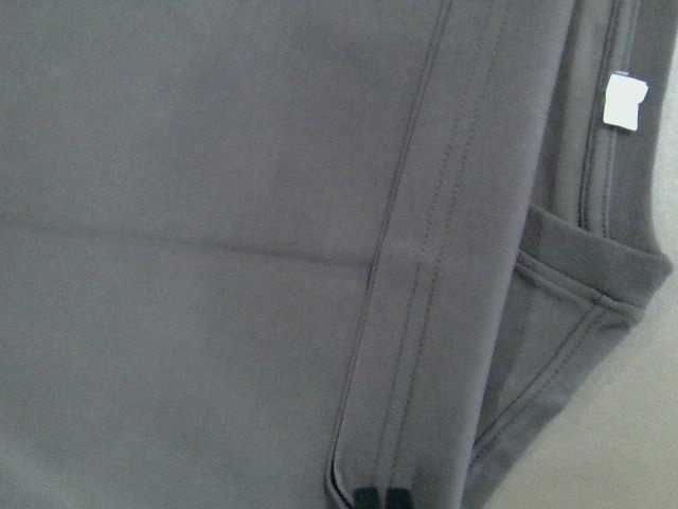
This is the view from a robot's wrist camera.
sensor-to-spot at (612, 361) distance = 16.5cm
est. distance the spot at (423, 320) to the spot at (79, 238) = 13.2cm
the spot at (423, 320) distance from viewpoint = 16.6cm
